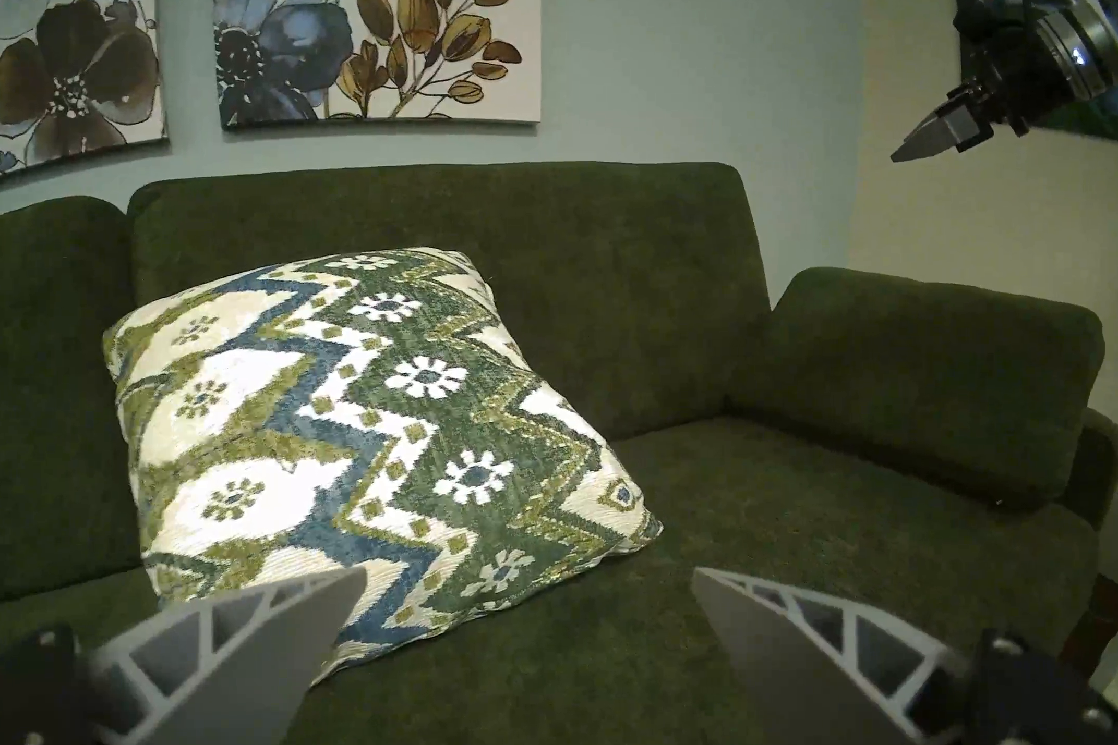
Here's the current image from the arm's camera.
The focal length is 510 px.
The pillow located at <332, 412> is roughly 32.7 cm across.
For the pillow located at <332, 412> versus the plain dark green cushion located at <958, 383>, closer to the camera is the pillow.
